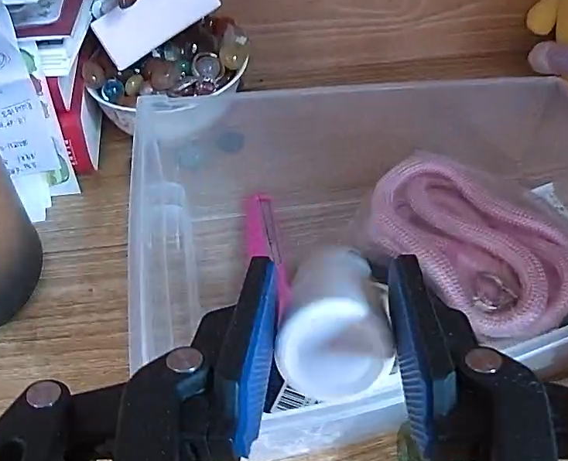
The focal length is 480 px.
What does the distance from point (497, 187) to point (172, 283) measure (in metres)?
0.172

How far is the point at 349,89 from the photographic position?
0.760ft

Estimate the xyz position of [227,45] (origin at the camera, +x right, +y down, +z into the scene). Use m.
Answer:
(-0.038, -0.115, 0.281)

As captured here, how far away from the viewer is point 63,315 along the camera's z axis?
0.747ft

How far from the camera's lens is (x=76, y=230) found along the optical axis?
26.3 centimetres

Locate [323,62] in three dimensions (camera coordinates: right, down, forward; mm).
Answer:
(31, -138, 373)

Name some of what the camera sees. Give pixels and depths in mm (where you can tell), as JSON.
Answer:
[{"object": "bead bowl", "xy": [170, 82]}, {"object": "small white bottle", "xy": [333, 331], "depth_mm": 110}, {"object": "clear plastic bin", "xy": [159, 192]}]

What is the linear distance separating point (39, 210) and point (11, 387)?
11.3cm

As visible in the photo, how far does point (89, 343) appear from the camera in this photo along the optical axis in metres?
0.219

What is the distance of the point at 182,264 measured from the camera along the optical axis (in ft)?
0.805

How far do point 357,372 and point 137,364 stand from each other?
0.212 feet

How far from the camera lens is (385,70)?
0.384 metres

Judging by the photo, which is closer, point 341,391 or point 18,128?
point 341,391

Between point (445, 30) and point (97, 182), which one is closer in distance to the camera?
point (97, 182)

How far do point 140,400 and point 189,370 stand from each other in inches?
0.43

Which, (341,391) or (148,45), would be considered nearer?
(341,391)

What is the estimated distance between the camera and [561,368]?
0.198m

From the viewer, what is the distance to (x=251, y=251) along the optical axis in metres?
0.245
